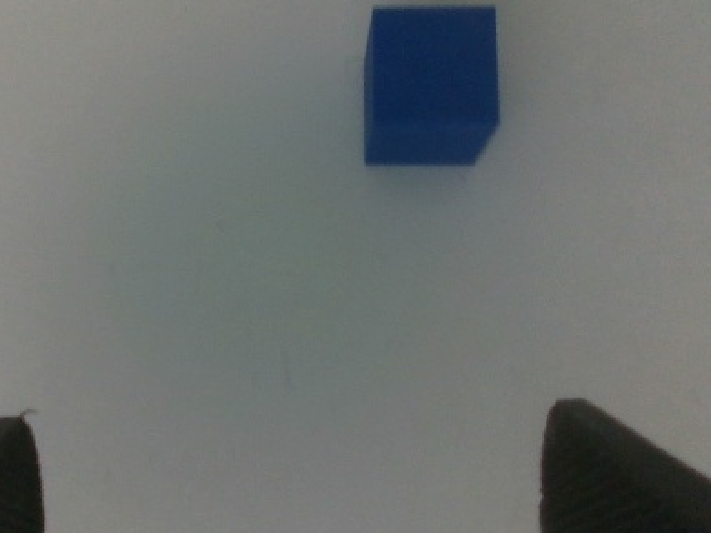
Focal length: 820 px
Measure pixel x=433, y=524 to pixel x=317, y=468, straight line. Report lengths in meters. Around 0.052 meters.
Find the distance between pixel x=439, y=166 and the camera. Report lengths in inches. Roughly 14.8 inches.
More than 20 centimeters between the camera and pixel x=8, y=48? yes
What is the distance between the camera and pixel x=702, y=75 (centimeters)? 39.0 centimeters.
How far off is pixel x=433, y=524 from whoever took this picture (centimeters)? Close to 34.6 centimeters.
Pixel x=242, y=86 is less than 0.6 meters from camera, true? yes
